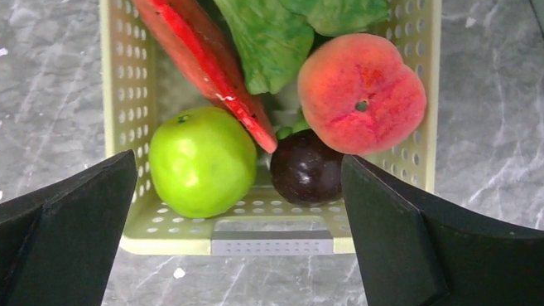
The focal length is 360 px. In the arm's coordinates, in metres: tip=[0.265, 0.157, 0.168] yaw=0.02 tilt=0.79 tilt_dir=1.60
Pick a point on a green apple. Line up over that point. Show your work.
Green apple: pixel (203, 154)
Where the gripper would land: (247, 129)
Error right in the image: about -0.028 m
Error up in the image: about -0.013 m
Image right, in the arm's axes = (cos(yaw), sin(yaw)) = (cos(0.02), sin(0.02)) = (1.000, 0.020)
Image up, in the arm's axes = (-sin(yaw), cos(yaw)) = (-0.020, 1.000)
Move = error right * image right + error up * image up = -0.028 * (1.000, 0.020) + (-0.013) * (-0.020, 1.000) = (-0.028, -0.014) m
Goal = tip + move = (0.265, 0.157) + (-0.028, -0.014) = (0.237, 0.143) m
Distance to move = sqrt((-0.028)^2 + (-0.014)^2) = 0.031 m
Already lined up (within 0.02 m)? 0.031 >= 0.02, so no
